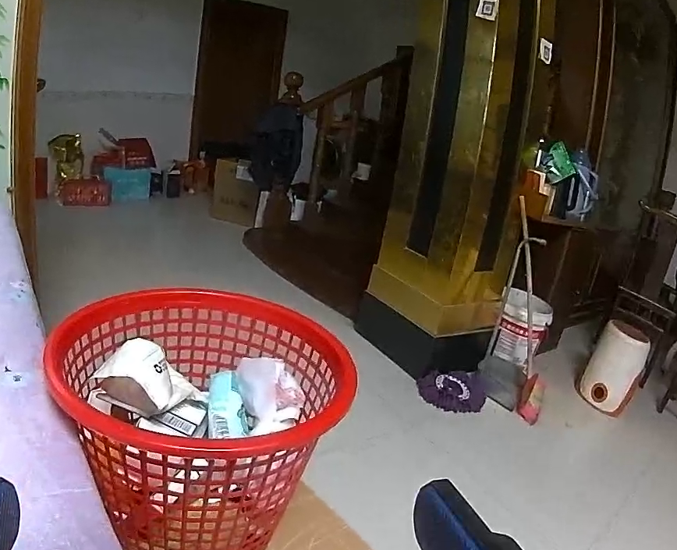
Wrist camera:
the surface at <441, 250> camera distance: 1.91 m
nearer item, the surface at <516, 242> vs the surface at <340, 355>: the surface at <340, 355>
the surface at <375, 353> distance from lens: 2.13 m
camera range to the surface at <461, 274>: 1.92 m
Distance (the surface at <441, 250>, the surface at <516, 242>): 0.40 m
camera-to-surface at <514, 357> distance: 2.12 m
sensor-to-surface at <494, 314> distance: 2.15 m
